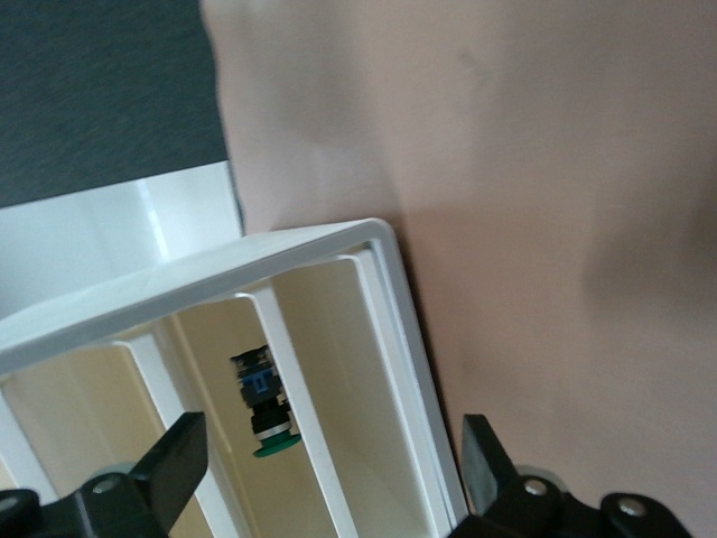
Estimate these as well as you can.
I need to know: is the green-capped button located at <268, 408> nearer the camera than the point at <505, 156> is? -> no
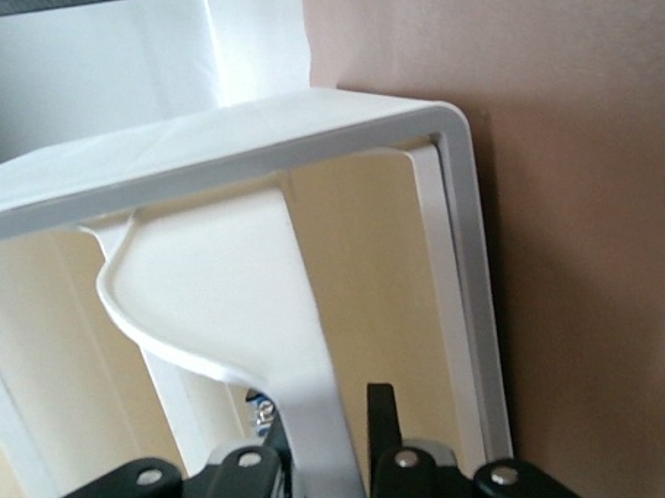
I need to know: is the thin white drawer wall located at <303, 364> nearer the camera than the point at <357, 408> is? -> yes
